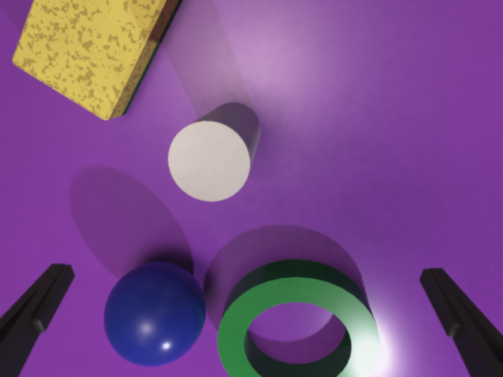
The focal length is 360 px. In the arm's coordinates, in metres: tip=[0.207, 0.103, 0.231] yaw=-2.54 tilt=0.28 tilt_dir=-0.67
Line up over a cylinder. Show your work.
Cylinder: at (215, 152)
Spot straight below the gripper: (267, 153)
Error right in the image ≈ -0.019 m
Error up in the image ≈ 0.019 m
Image right, in the arm's axes = (cos(yaw), sin(yaw)) = (cos(-2.54), sin(-2.54)) = (-0.824, -0.566)
Image up, in the arm's axes = (-sin(yaw), cos(yaw)) = (0.566, -0.824)
Move = error right · image right + error up · image up = -0.019 · (-0.824, -0.566) + 0.019 · (0.566, -0.824) = (0.026, -0.005) m
Target = tip + move = (0.207, 0.103) + (0.026, -0.005) = (0.233, 0.098) m
Distance to move = √(0.026² + (-0.005)²) = 0.026 m
Already lined up (within 0.02 m)? 0.026 ≥ 0.02, so no
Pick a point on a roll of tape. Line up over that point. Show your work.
Roll of tape: at (298, 288)
Spot straight below the gripper: (267, 153)
Error right in the image ≈ 0.024 m
Error up in the image ≈ -0.085 m
Image right, in the arm's axes = (cos(yaw), sin(yaw)) = (cos(-2.54), sin(-2.54)) = (-0.824, -0.566)
Image up, in the arm's axes = (-sin(yaw), cos(yaw)) = (0.566, -0.824)
Move = error right · image right + error up · image up = 0.024 · (-0.824, -0.566) + (-0.085) · (0.566, -0.824) = (-0.068, 0.056) m
Target = tip + move = (0.207, 0.103) + (-0.068, 0.056) = (0.139, 0.159) m
Distance to move = √((-0.068)² + 0.056²) = 0.088 m
Already lined up (within 0.02 m)? 0.088 ≥ 0.02, so no
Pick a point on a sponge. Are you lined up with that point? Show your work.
Sponge: at (93, 48)
Spot straight below the gripper: (267, 153)
Error right in the image ≈ -0.097 m
Error up in the image ≈ 0.063 m
Image right, in the arm's axes = (cos(yaw), sin(yaw)) = (cos(-2.54), sin(-2.54)) = (-0.824, -0.566)
Image up, in the arm's axes = (-sin(yaw), cos(yaw)) = (0.566, -0.824)
Move = error right · image right + error up · image up = -0.097 · (-0.824, -0.566) + 0.063 · (0.566, -0.824) = (0.116, 0.003) m
Target = tip + move = (0.207, 0.103) + (0.116, 0.003) = (0.323, 0.106) m
Distance to move = √(0.116² + 0.003²) = 0.116 m
Lined up (within 0.02 m)? 0.116 ≥ 0.02, so no
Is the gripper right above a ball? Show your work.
Ball: at (155, 314)
Spot straight below the gripper: (267, 153)
Error right in the image ≈ -0.062 m
Error up in the image ≈ -0.086 m
Image right, in the arm's axes = (cos(yaw), sin(yaw)) = (cos(-2.54), sin(-2.54)) = (-0.824, -0.566)
Image up, in the arm's axes = (-sin(yaw), cos(yaw)) = (0.566, -0.824)
Move = error right · image right + error up · image up = -0.062 · (-0.824, -0.566) + (-0.086) · (0.566, -0.824) = (0.002, 0.106) m
Target = tip + move = (0.207, 0.103) + (0.002, 0.106) = (0.209, 0.209) m
Distance to move = √(0.002² + 0.106²) = 0.106 m
Lined up (within 0.02 m)? 0.106 ≥ 0.02, so no
